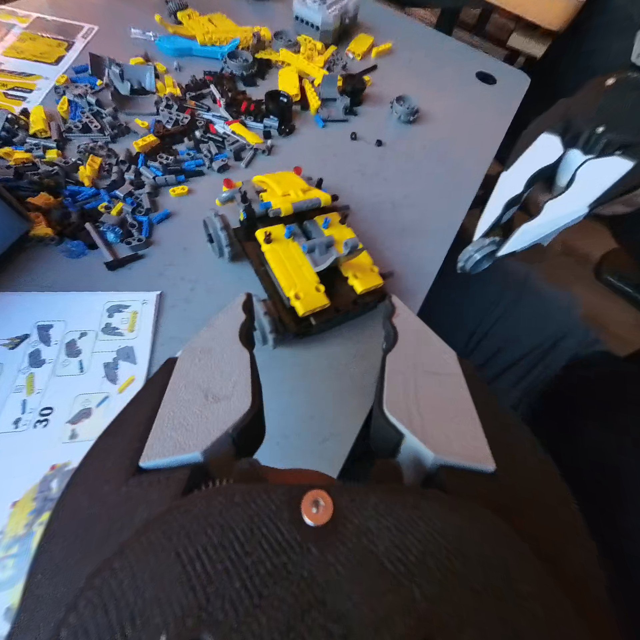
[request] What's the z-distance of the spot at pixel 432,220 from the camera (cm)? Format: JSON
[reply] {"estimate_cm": 27.6}
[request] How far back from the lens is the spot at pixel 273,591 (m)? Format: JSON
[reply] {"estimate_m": 0.041}
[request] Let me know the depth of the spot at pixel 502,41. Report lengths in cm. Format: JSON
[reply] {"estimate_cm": 184.4}
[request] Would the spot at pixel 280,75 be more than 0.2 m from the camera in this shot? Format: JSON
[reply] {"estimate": true}
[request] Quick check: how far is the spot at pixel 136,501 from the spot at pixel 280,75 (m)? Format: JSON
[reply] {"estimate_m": 0.426}
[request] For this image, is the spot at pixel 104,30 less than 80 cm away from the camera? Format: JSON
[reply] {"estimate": true}
